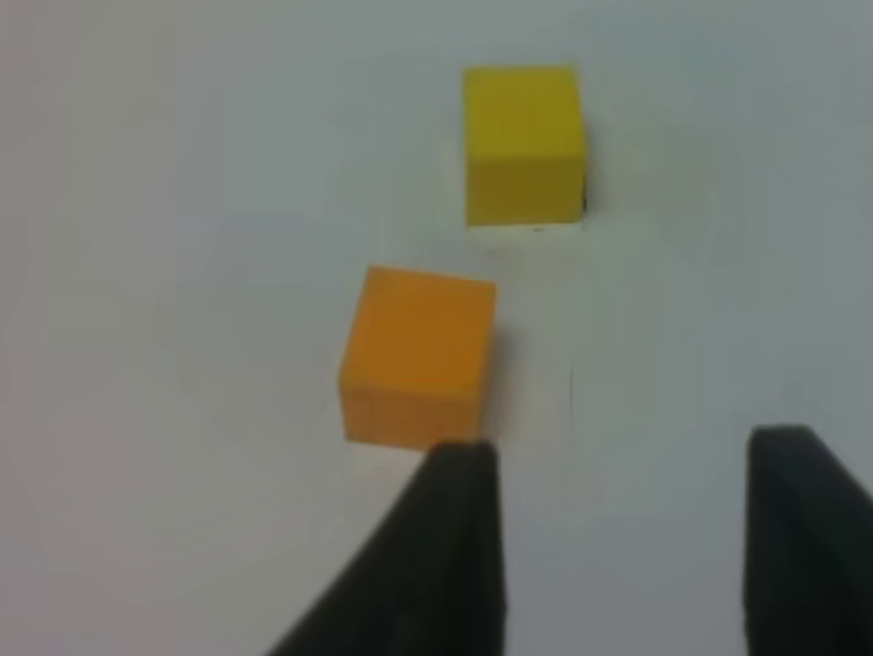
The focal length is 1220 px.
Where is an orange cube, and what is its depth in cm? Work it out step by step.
Pixel: (417, 356)
Opposite edges: (405, 448), (428, 273)
Apparent size = √((428 − 405)² + (448 − 273)²) = 177 px
Actual size ≈ 5.3 cm
Distance = focal length × actual size ÷ apparent size = 1220 × 5.3 ÷ 177 = 36.5 cm
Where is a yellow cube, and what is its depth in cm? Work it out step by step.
Pixel: (522, 143)
Opposite edges: (522, 66), (528, 225)
Apparent size = √((528 − 522)² + (225 − 66)²) = 159 px
Actual size ≈ 5.5 cm
Distance = focal length × actual size ÷ apparent size = 1220 × 5.5 ÷ 159 = 42.2 cm
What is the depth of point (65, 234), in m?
0.416
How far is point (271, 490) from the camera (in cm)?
36.2
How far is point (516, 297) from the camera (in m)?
0.410
